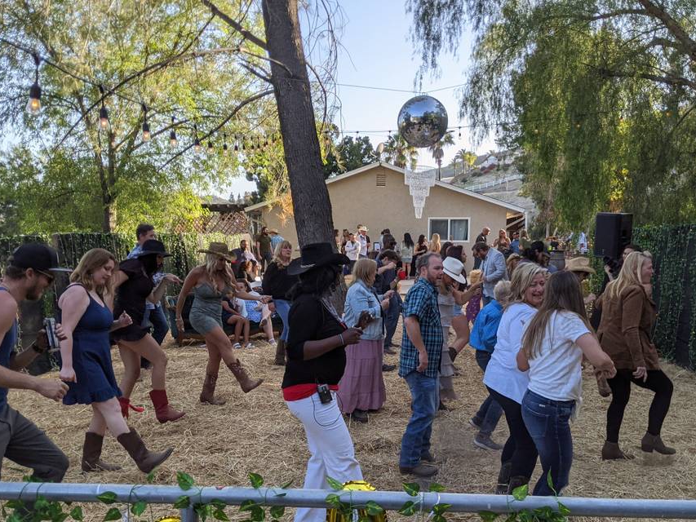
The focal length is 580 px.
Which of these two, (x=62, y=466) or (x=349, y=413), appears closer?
(x=62, y=466)

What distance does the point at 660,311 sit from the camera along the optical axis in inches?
362

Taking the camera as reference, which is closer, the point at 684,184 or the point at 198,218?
the point at 684,184

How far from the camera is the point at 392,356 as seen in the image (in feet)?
31.3

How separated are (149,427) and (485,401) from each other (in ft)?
11.5

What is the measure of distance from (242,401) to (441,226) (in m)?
20.4

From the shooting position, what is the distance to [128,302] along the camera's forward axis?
5675 millimetres

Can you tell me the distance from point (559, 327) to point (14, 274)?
120 inches

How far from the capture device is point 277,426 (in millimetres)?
6177

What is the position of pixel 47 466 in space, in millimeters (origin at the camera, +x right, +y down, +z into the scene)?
(-1672, 1143, 3277)

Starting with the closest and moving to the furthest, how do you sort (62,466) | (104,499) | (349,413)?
1. (104,499)
2. (62,466)
3. (349,413)

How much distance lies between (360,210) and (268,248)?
826cm

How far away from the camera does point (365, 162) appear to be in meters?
48.6

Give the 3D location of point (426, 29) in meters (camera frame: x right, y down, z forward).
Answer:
(1.61, -4.75, 11.89)

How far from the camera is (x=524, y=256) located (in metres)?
8.23

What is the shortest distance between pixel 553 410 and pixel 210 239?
15597 millimetres

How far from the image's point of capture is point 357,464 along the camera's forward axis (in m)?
3.47

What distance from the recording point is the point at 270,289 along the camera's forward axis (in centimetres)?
801

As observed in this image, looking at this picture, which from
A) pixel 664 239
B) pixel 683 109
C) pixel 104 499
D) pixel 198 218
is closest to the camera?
pixel 104 499

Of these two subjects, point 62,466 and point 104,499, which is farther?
point 62,466

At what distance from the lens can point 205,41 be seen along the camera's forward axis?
15.3 meters

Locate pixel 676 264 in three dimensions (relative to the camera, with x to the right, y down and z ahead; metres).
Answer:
(5.05, 0.06, 8.82)

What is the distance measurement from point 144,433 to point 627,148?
1082cm
